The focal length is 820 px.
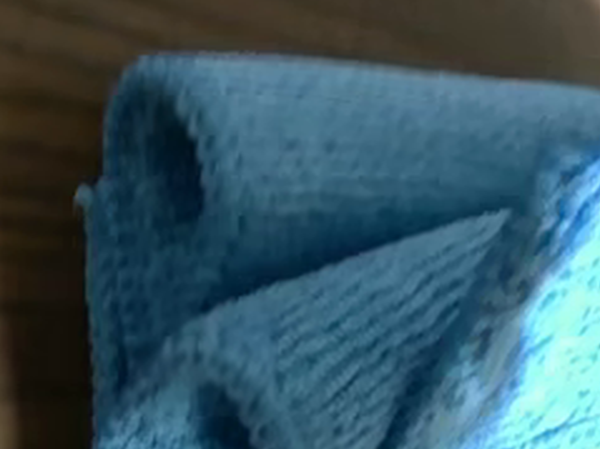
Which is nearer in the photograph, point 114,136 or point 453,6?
point 114,136

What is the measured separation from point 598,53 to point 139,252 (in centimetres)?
14.7

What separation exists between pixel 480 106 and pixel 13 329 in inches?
2.96

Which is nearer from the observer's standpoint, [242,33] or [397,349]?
[397,349]

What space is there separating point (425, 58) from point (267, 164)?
0.074 meters

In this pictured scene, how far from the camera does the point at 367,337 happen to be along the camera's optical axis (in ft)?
0.296

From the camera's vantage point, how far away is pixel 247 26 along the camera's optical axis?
0.126m

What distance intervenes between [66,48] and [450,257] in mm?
55

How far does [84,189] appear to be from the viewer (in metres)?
0.107

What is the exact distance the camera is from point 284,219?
0.094 m

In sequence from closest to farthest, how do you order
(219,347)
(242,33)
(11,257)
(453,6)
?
(219,347)
(11,257)
(242,33)
(453,6)

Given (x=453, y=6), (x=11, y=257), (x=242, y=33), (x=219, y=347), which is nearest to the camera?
(x=219, y=347)

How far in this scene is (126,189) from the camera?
101mm

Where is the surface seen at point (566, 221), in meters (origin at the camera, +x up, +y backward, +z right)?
(0.000, -0.090, 0.029)

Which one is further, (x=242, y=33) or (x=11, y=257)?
(x=242, y=33)

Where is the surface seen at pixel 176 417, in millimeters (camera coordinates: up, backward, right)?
(-21, -86, -13)

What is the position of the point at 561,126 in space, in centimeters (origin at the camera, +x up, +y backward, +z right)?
(1.6, -13.9, 4.3)

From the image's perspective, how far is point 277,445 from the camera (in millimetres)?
81

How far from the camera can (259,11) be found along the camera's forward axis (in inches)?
5.03

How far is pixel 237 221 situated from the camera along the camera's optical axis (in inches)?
3.55

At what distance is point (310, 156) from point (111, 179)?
2.5 centimetres

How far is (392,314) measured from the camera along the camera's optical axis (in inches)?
3.65
